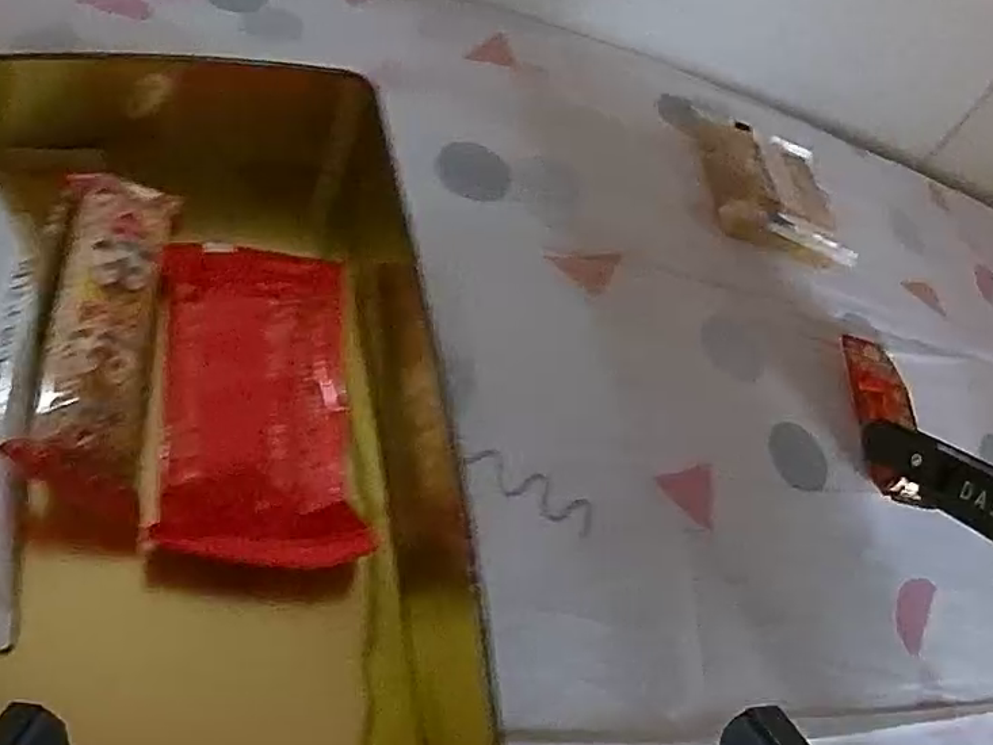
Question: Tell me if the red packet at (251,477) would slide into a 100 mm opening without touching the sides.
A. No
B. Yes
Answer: B

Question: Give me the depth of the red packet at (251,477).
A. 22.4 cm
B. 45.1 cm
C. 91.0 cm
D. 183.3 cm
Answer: A

